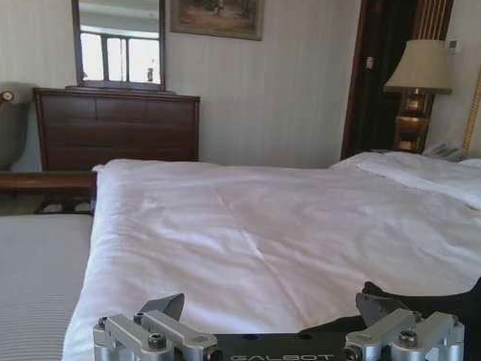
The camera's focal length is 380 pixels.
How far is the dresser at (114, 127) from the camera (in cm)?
269.6
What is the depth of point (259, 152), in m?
3.667
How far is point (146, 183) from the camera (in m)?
1.181
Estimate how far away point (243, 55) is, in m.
3.349
